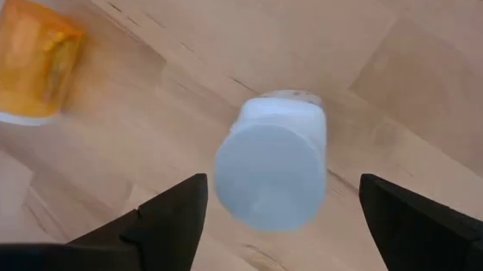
fingertip plane to the small orange bottle at [36, 39] - 0.075 m
the small orange bottle at [36, 39] vertical displacement from end effector boresight, wrist camera - 0.052 m up
the small orange bottle at [36, 39] lateral side relative to the gripper - left
